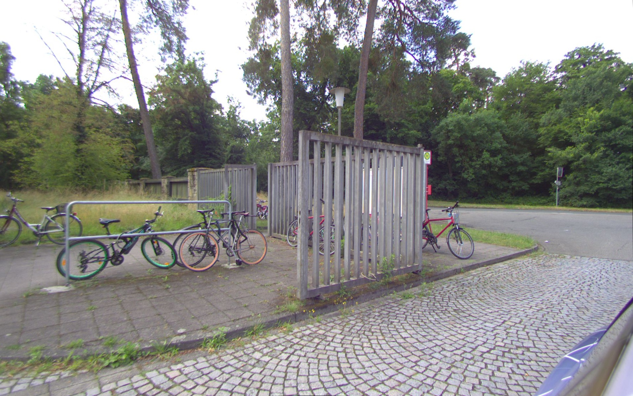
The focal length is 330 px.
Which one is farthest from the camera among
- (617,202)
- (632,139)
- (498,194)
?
(498,194)

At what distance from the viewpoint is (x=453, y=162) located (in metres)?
46.8

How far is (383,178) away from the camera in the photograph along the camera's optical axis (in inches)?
206

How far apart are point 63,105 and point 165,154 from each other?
85.6 feet

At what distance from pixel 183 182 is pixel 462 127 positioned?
31.8m

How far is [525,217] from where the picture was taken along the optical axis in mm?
20278

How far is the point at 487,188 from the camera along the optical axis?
44.6m

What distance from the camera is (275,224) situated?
31.8ft

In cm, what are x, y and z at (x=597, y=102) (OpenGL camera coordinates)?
(3199, 986, -3665)

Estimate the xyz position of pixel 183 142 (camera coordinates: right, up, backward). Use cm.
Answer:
(-1746, 672, -4421)

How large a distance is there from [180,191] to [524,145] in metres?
49.8

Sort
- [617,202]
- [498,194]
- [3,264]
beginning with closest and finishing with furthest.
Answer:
[3,264], [617,202], [498,194]

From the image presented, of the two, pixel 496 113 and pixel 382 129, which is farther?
pixel 496 113

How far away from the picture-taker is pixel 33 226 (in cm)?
733

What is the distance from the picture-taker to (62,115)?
73.8ft

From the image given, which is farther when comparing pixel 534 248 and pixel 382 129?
pixel 382 129

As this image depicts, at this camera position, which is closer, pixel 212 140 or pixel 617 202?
pixel 617 202

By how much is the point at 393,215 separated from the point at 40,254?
6818 mm

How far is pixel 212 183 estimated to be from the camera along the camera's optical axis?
13.4 metres

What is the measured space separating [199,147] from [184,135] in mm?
5288

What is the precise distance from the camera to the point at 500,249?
869 centimetres

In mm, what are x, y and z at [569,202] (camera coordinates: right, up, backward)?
(28966, -941, -36890)

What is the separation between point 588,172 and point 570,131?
4630mm
